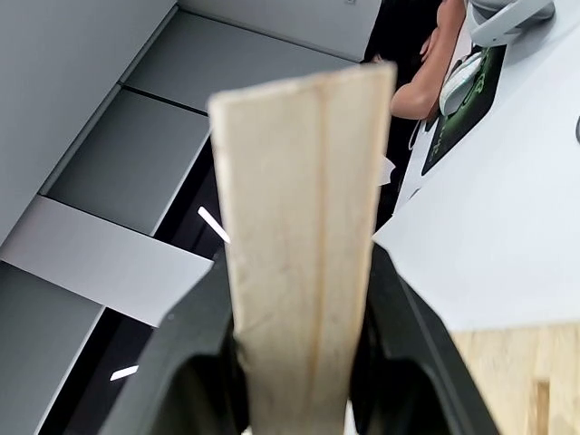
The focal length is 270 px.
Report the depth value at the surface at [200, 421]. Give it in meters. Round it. 0.06
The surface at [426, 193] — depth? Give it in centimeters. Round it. 55
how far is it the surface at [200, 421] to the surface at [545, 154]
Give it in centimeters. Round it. 33
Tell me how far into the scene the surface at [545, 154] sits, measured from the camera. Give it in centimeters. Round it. 25
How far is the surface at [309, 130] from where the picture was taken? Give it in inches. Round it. 2
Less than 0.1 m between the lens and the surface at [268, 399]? Yep
